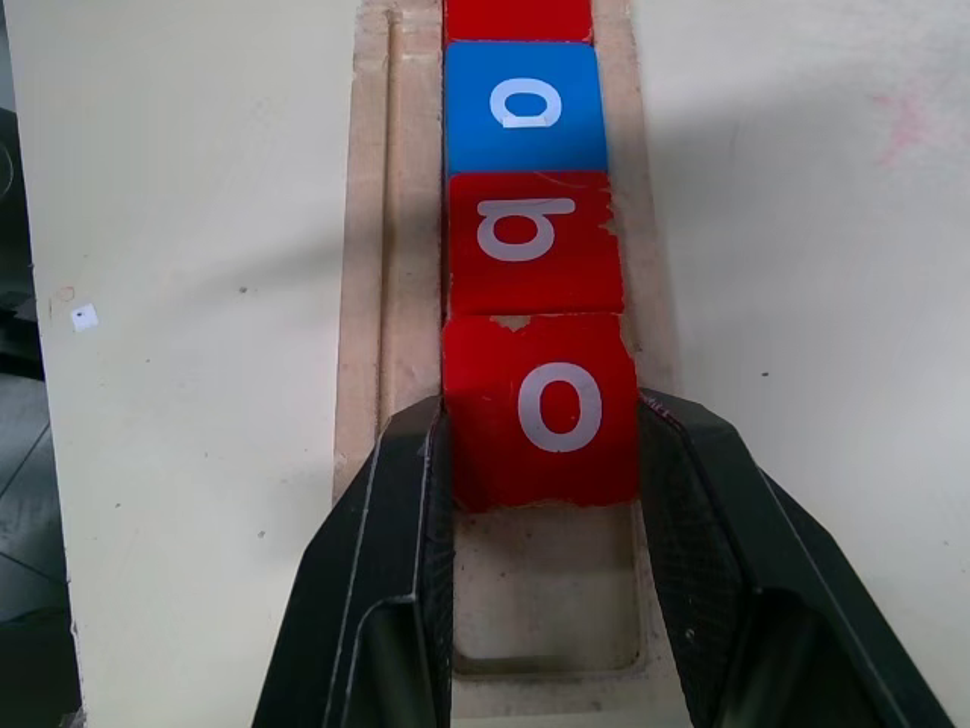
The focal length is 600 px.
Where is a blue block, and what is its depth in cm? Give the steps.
Location: (503, 137)
Endpoints: (446, 108), (601, 105)
Span in the image = √((601 - 446)² + (108 - 105)²) = 155 px
Actual span ≈ 3.1 cm
Depth = focal length × actual span / span in the image = 600 × 3.1 / 155 = 12.0 cm
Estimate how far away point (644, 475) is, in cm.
8.9
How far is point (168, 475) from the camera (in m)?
0.109
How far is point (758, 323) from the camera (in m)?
0.118
